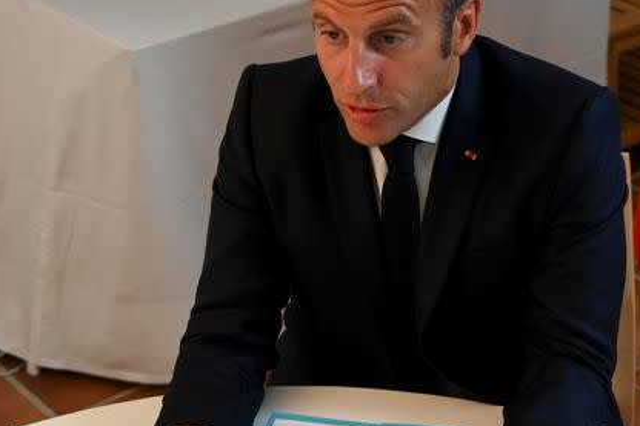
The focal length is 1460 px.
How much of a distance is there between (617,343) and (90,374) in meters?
1.47

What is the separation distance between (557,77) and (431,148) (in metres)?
0.17

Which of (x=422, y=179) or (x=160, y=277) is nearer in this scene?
(x=422, y=179)

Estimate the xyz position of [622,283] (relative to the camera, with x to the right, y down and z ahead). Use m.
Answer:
(0.33, 0.08, 1.58)

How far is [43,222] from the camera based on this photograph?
2.82 meters

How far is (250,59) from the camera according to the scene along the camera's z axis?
8.97 ft

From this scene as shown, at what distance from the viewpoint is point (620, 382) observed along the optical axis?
1.81 m

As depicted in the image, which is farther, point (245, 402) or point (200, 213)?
point (200, 213)

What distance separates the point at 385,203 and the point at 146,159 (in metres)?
1.11

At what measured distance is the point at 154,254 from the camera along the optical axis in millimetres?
2754

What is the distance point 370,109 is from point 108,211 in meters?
1.31

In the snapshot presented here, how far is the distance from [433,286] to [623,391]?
351 mm

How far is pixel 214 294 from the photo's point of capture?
165cm

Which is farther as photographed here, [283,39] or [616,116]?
[283,39]

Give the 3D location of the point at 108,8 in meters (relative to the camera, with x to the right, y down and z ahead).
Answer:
(-0.39, -0.38, 2.75)

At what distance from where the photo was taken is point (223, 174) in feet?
5.67

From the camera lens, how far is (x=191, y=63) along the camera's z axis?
2.66 m

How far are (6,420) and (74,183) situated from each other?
1.60 feet

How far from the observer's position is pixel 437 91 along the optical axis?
62.0 inches

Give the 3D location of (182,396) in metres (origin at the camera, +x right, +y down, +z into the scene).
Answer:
(-0.14, 0.19, 1.50)

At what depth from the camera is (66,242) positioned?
111 inches
